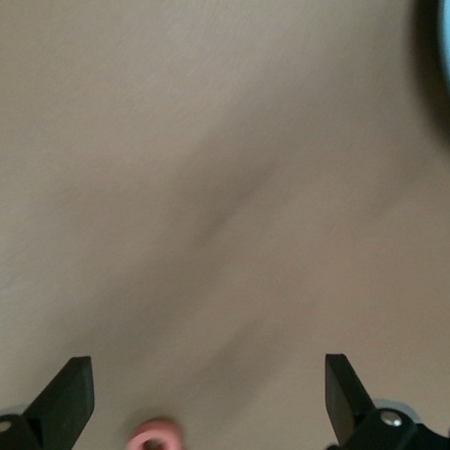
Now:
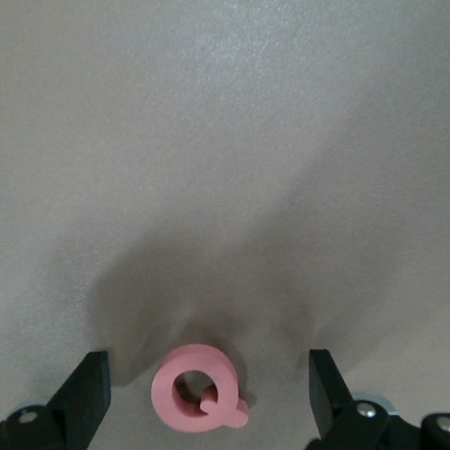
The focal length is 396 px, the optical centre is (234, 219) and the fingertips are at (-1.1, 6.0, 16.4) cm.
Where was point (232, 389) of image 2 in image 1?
[178, 446]
